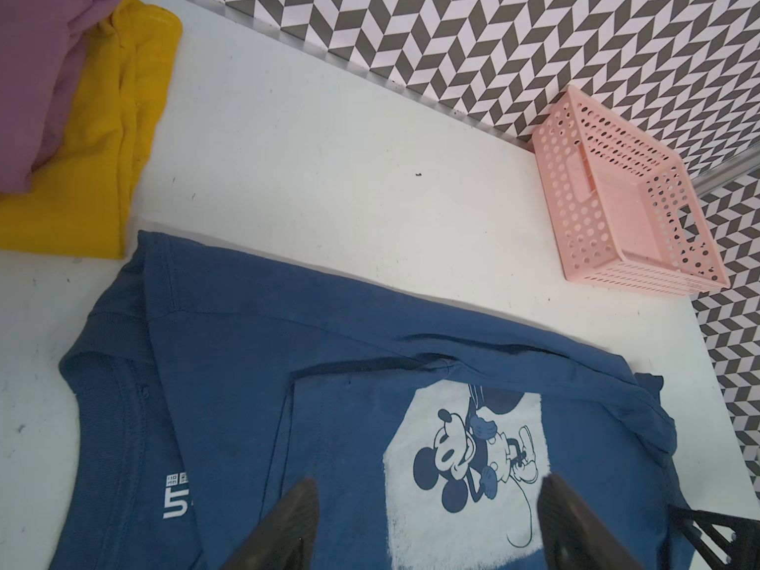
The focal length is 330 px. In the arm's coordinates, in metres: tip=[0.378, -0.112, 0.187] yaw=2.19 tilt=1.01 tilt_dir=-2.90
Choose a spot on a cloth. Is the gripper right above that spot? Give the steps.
Cloth: at (250, 372)
Going straight down, the gripper lands at: (275, 460)
Offset right in the picture: about -0.026 m
Offset up in the picture: about 0.053 m
Picture right, in the arm's axes = (cos(yaw), sin(yaw)) = (cos(2.19), sin(2.19)) = (-0.580, 0.814)
Picture up, in the arm's axes = (-sin(yaw), cos(yaw)) = (-0.814, -0.580)
Move = offset right * picture right + offset up * picture up = -0.026 * (-0.580, 0.814) + 0.053 * (-0.814, -0.580) = (-0.028, -0.052) m
New position = tip + move = (0.378, -0.112) + (-0.028, -0.052) = (0.350, -0.164) m
Length of the move = sqrt((-0.028)^2 + (-0.052)^2) = 0.059 m
Lined up (within 0.02 m)? 0.059 >= 0.02, so no
